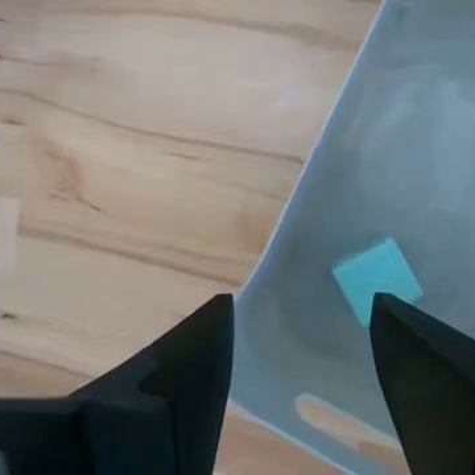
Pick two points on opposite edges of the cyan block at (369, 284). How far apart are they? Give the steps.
Real size: about 3.4 cm
Edge pixels: (345, 298), (408, 264)
Size in the image = sqrt((408 - 345)^2 + (298 - 264)^2) = 72 px
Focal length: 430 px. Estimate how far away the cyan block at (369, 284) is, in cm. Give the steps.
Distance from the camera = focal length * real size / size in the image = 430 * 3.4 / 72 = 20.3 cm
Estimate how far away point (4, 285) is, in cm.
26.3
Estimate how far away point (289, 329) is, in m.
0.23
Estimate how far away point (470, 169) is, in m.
0.20
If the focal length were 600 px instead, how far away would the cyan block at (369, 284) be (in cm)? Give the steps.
Distance from the camera = focal length * real size / size in the image = 600 * 3.4 / 72 = 28.3 cm
